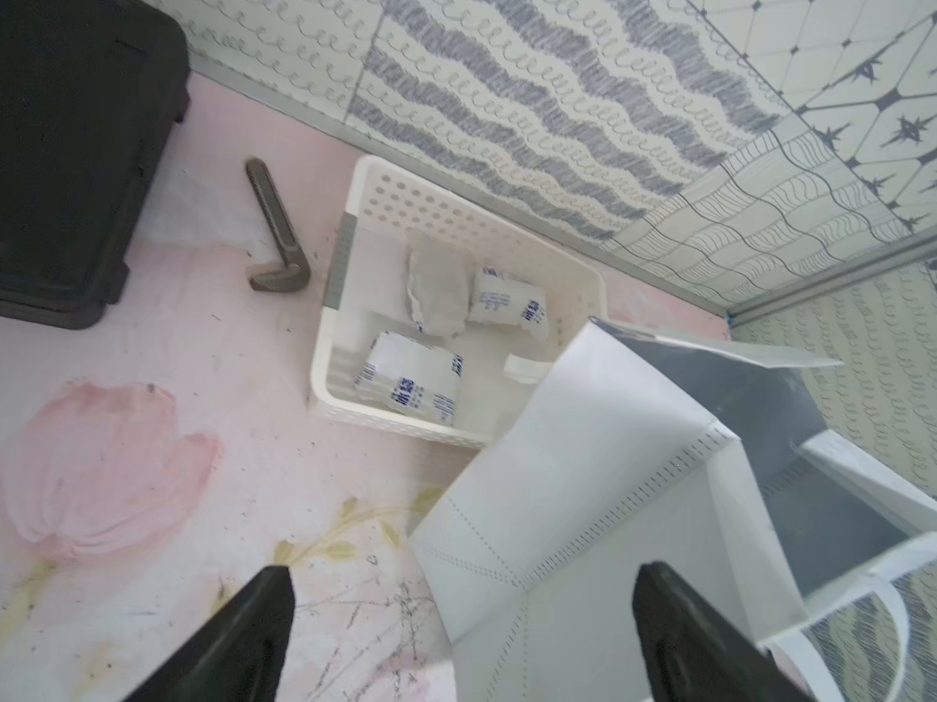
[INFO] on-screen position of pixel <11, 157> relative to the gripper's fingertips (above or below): above
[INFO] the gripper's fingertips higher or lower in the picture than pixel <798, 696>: higher
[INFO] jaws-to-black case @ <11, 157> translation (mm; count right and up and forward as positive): -263, 76, 200
